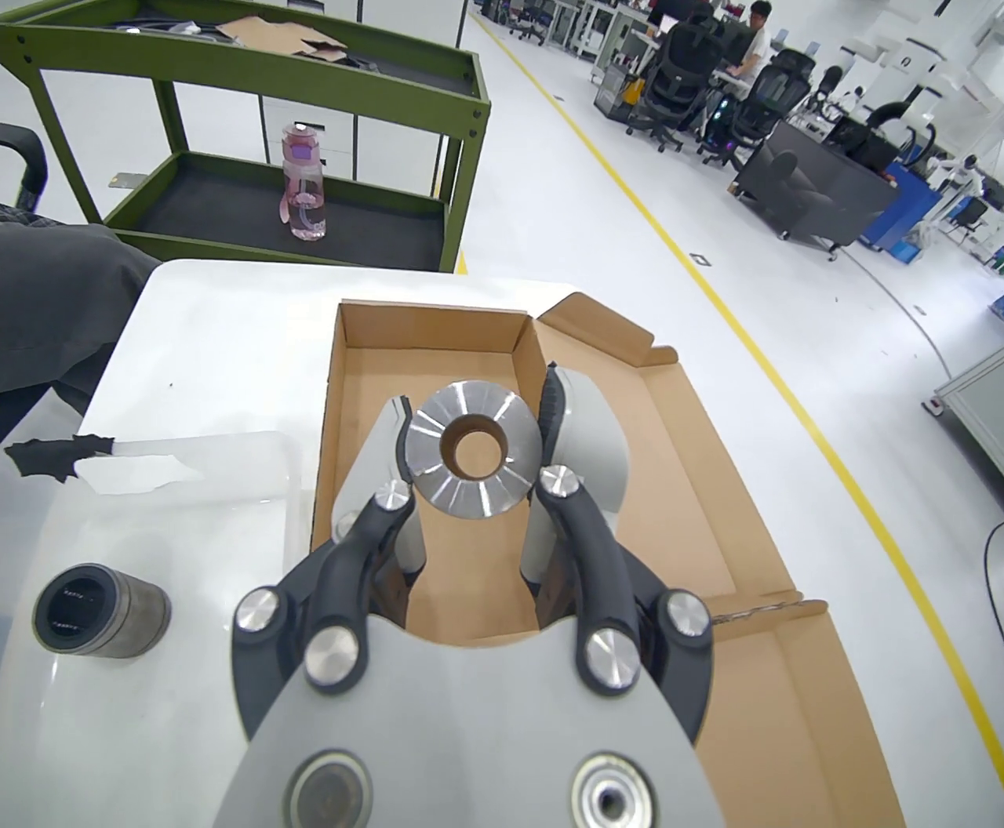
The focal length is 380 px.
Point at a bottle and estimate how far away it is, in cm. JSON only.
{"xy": [301, 205], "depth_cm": 77.1}
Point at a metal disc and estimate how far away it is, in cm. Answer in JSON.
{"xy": [444, 478], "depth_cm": 11.0}
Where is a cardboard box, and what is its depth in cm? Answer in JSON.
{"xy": [789, 749], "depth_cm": 28.5}
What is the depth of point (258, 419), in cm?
37.2
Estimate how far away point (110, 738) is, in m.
0.217
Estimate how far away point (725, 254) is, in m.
2.378
